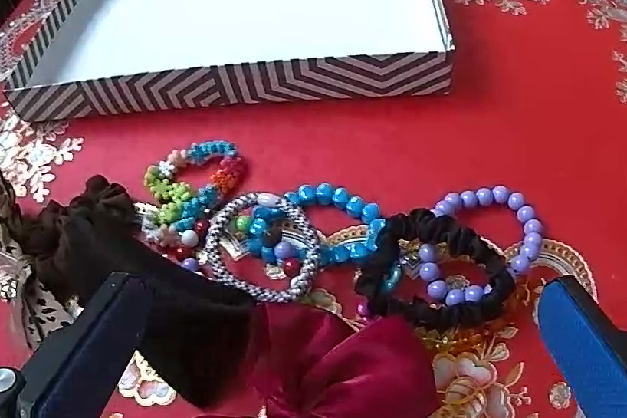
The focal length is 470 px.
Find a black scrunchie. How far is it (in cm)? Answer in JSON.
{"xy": [425, 226], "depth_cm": 20.9}
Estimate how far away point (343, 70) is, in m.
0.28
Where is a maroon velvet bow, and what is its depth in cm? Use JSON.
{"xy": [323, 375], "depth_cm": 17.6}
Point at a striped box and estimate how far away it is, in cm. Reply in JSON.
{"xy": [425, 70], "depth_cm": 28.1}
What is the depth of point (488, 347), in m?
0.20
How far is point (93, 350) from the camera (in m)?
0.08
